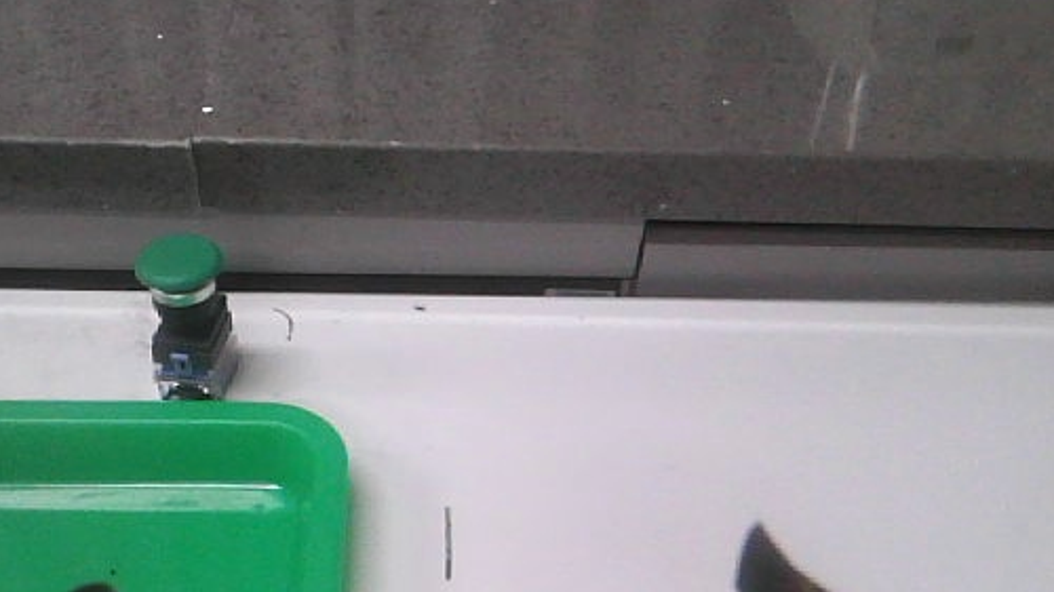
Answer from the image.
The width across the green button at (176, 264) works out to 0.038 m.
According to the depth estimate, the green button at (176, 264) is 0.458 m from the camera.
